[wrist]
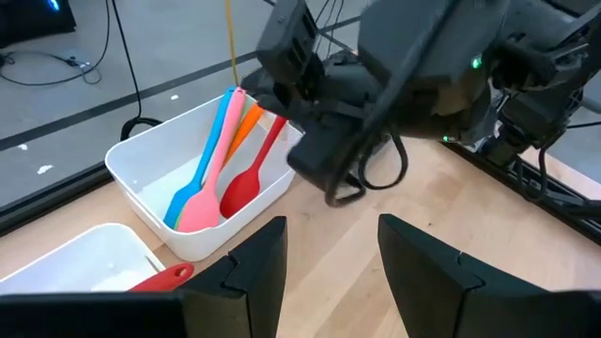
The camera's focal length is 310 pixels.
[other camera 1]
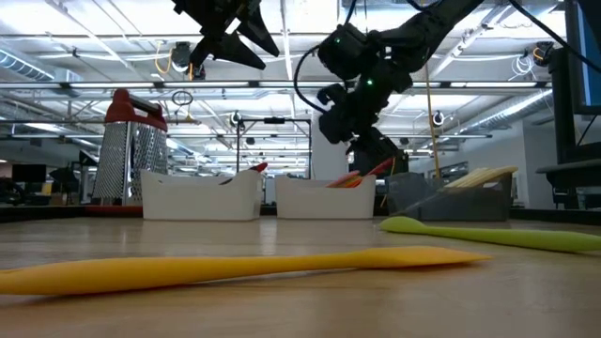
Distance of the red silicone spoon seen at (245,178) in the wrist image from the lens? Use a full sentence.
The red silicone spoon seen at (245,178) in the wrist image lies at roughly 38 cm from the camera.
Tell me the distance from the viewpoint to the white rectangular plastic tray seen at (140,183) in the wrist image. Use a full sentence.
The white rectangular plastic tray seen at (140,183) in the wrist image has a depth from the camera of 37 cm.
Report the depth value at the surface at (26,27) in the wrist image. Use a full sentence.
From where the picture was taken, the surface at (26,27) in the wrist image is about 177 cm away.
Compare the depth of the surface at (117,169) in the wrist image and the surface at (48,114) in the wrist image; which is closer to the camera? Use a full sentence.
Comparing how far the surface at (117,169) in the wrist image and the surface at (48,114) in the wrist image are from the camera, the nearer is the surface at (117,169) in the wrist image.
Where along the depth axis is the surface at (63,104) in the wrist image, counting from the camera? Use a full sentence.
The picture puts the surface at (63,104) in the wrist image at a depth of 157 cm.
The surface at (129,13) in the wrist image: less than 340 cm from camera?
Yes.
